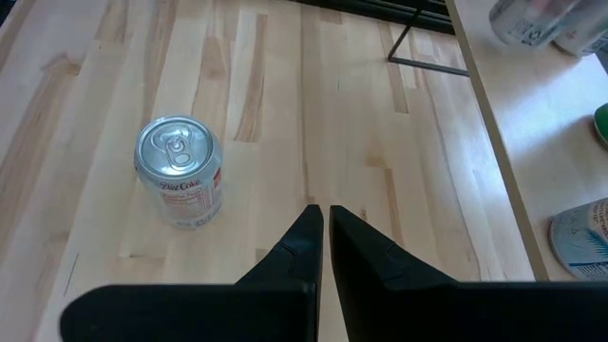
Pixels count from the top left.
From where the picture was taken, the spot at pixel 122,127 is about 35cm away.
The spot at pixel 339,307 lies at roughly 32cm from the camera.
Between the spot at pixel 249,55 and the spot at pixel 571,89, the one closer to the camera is the spot at pixel 571,89.
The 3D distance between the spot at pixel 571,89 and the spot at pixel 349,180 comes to 26cm.
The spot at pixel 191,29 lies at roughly 43cm from the camera.
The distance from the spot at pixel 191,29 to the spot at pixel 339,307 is 41cm.
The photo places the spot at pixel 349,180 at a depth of 39cm.
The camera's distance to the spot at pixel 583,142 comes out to 30cm.
